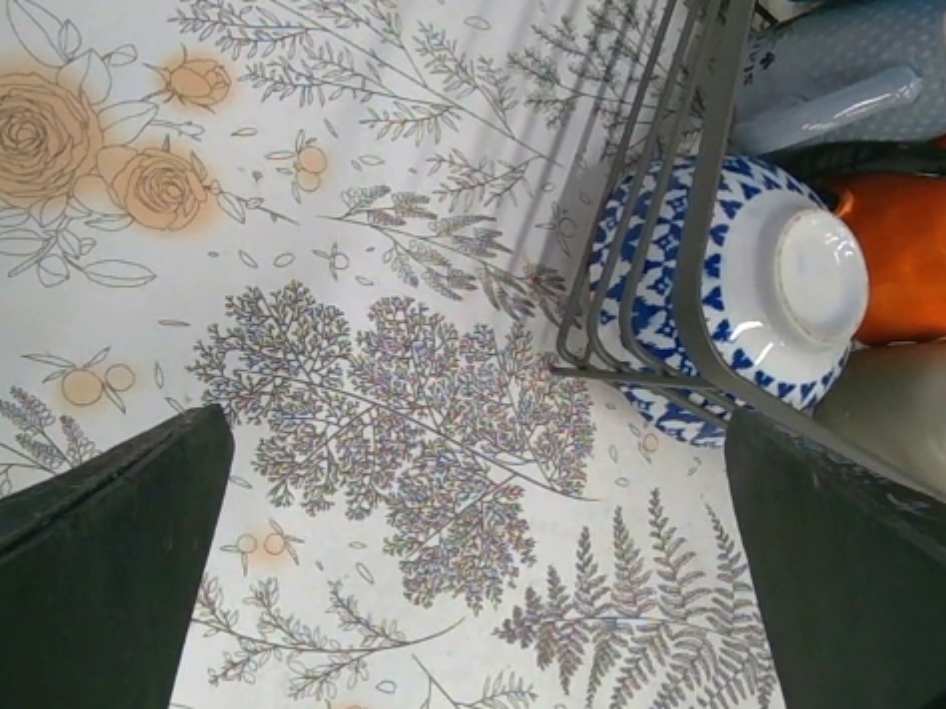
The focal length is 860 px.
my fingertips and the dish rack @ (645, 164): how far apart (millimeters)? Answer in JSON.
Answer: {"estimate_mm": 209}
